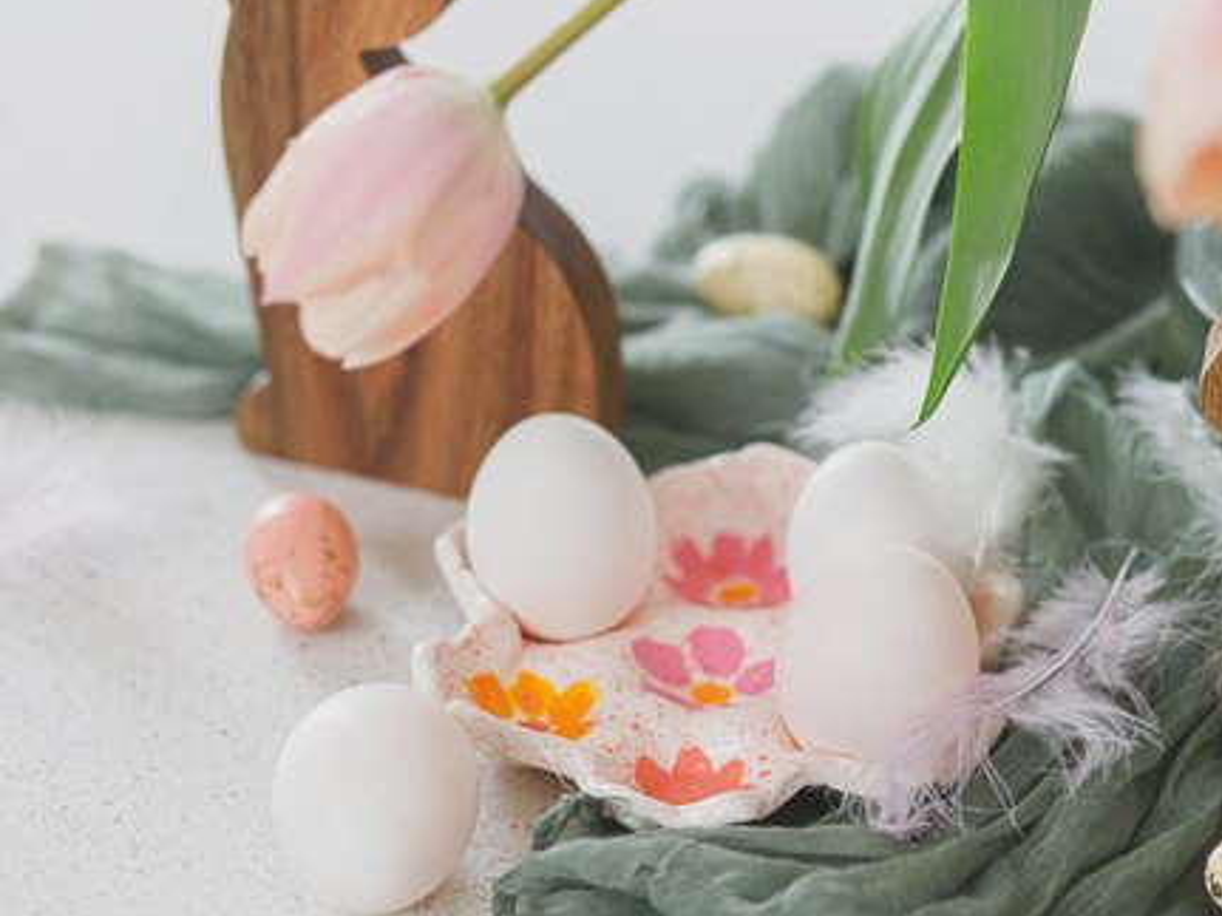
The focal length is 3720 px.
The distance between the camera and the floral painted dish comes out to 91.6 centimetres.
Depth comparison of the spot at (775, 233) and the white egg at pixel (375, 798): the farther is the spot at (775, 233).
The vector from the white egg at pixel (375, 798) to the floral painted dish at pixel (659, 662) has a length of 11.8 centimetres.
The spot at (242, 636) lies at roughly 94.2 centimetres from the camera.
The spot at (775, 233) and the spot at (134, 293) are 18.7 centimetres apart.
